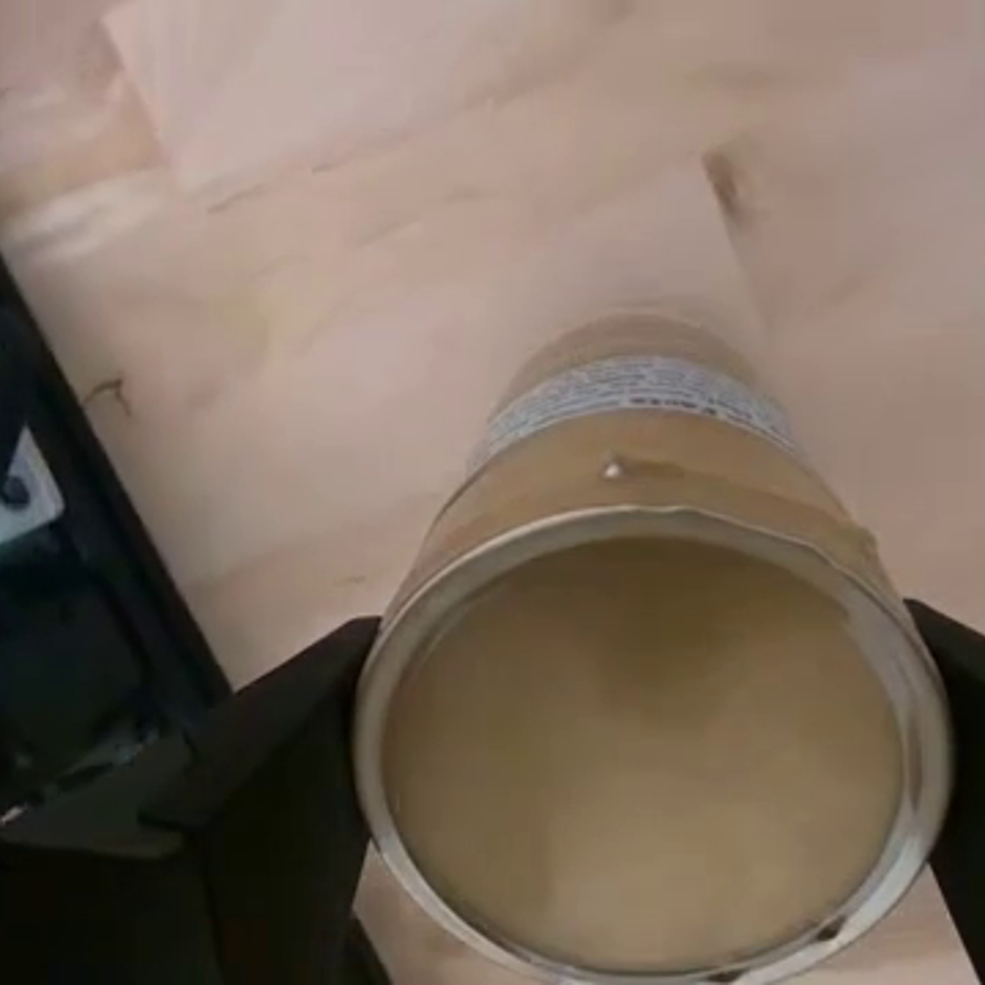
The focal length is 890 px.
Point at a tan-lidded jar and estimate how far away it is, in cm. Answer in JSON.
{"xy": [655, 729], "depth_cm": 8.7}
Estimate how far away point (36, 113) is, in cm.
21.8
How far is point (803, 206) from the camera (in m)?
0.182
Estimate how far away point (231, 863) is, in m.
0.062
